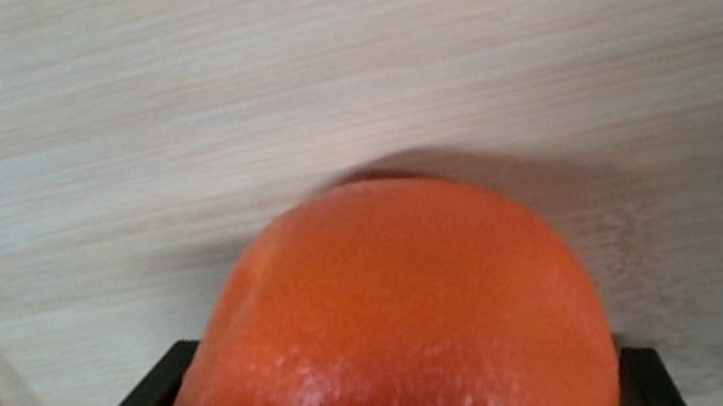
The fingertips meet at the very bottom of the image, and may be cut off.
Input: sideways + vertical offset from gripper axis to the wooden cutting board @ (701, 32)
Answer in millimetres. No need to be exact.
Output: 52 mm to the right; 80 mm up
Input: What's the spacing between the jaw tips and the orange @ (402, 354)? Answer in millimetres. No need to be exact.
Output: 65 mm
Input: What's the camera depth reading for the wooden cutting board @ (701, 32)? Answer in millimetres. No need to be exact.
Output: 125 mm
